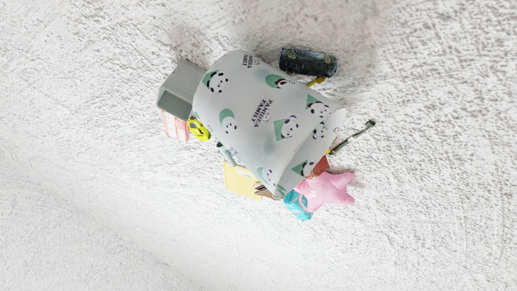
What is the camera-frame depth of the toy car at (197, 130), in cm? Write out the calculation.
Edges: (188, 119), (208, 140)
Physical size across the line of sight ~ 9.0 cm
Size in the image = sqrt((208 - 188)**2 + (140 - 119)**2) = 29 px
Focal length ~ 370 px
Distance from the camera = focal length * physical size / size in the image = 370 * 9.0 / 29 = 114.8 cm
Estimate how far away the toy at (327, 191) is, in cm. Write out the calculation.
Edges: (293, 189), (354, 177)
Physical size across the line of sight ~ 18.0 cm
Size in the image = sqrt((354 - 293)**2 + (189 - 177)**2) = 62 px
Distance from the camera = focal length * physical size / size in the image = 370 * 18.0 / 62 = 107.4 cm
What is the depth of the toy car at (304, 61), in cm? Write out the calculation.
Edges: (279, 59), (336, 66)
Physical size across the line of sight ~ 11.9 cm
Size in the image = sqrt((336 - 279)**2 + (66 - 59)**2) = 57 px
Distance from the camera = focal length * physical size / size in the image = 370 * 11.9 / 57 = 77.2 cm
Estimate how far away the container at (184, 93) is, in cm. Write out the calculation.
Edges: (189, 61), (170, 114)
Physical size across the line of sight ~ 13.9 cm
Size in the image = sqrt((189 - 170)**2 + (114 - 61)**2) = 56 px
Distance from the camera = focal length * physical size / size in the image = 370 * 13.9 / 56 = 91.8 cm
